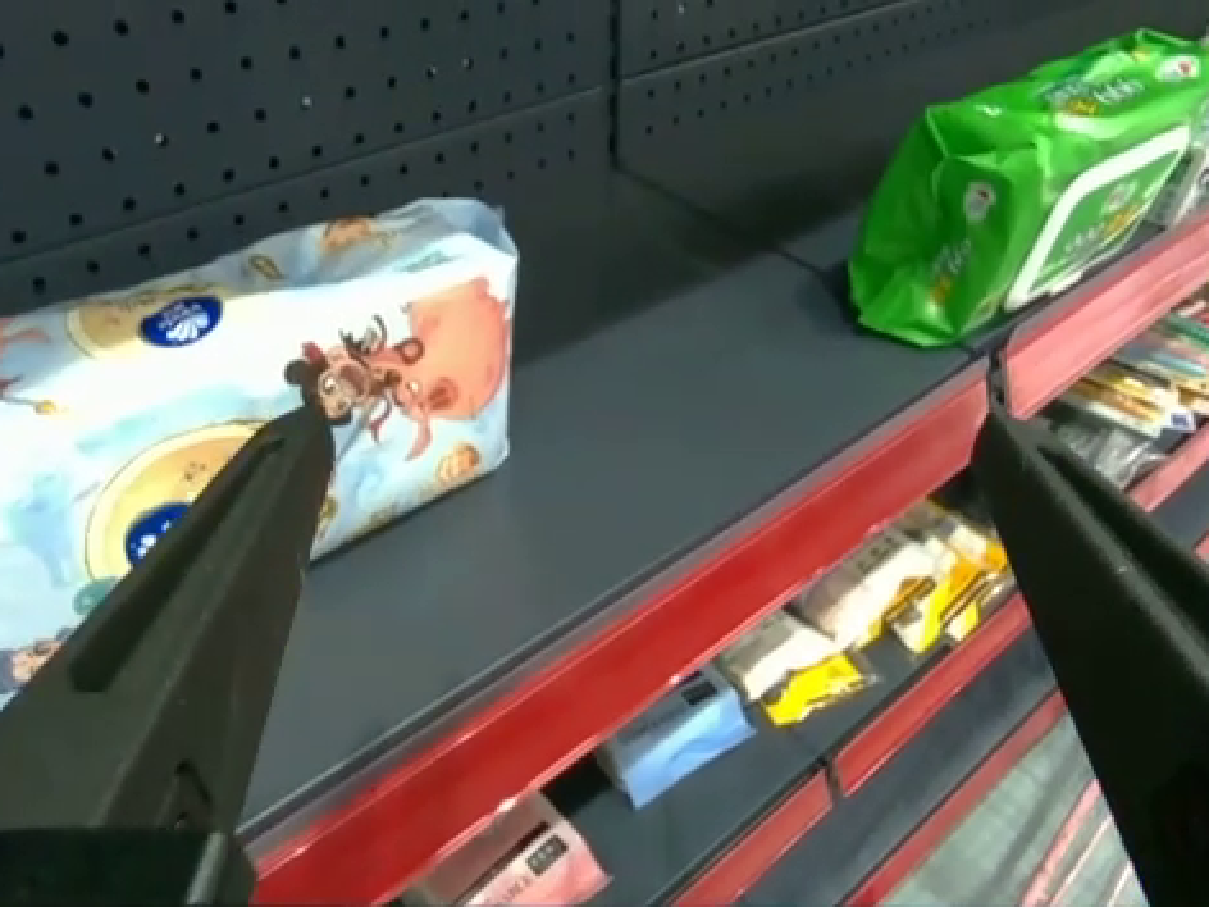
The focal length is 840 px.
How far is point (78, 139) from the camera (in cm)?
40.4
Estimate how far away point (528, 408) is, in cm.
39.4
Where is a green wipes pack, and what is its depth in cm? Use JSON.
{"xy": [1033, 165], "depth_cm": 35.0}
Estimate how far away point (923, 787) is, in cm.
104.2
